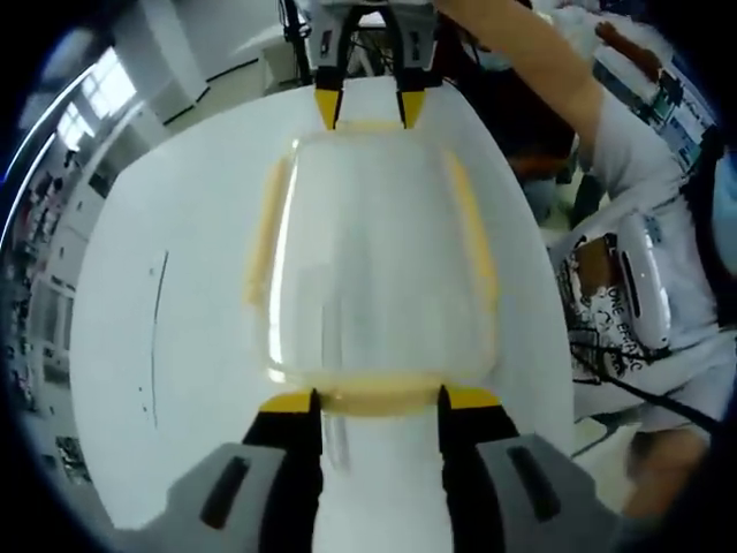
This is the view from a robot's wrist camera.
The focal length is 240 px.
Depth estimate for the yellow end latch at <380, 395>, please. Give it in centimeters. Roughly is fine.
~11 centimeters
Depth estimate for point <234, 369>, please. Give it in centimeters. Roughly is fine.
~23 centimeters
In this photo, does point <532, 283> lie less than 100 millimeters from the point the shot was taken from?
no
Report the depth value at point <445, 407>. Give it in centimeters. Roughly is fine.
~9 centimeters
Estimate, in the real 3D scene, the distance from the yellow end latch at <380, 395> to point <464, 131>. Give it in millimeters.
~419 millimeters
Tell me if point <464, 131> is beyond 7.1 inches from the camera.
yes
